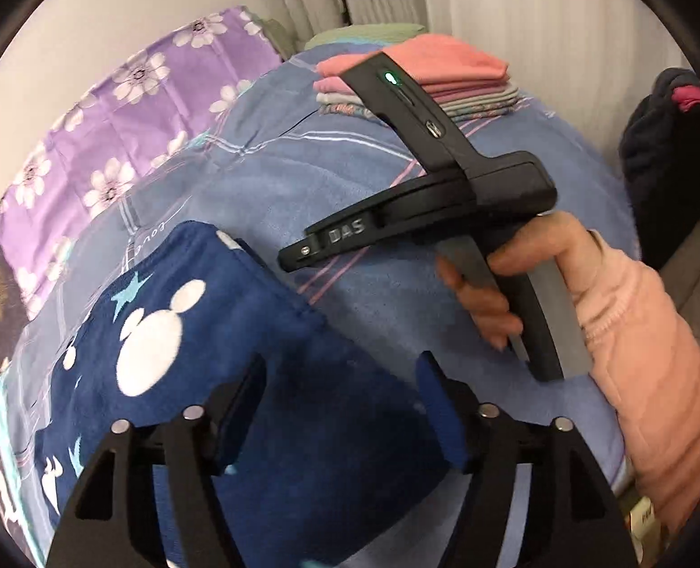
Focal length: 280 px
farther of point (x=136, y=306) and point (x=373, y=218): Point (x=136, y=306)
depth to point (x=515, y=247): 11.1 centimeters
point (x=203, y=205) observed depth: 32.2 centimeters
point (x=545, y=384) distance to camera: 14.0 centimeters
Euclidean distance point (x=136, y=306) to point (x=373, y=218): 20.0 centimeters
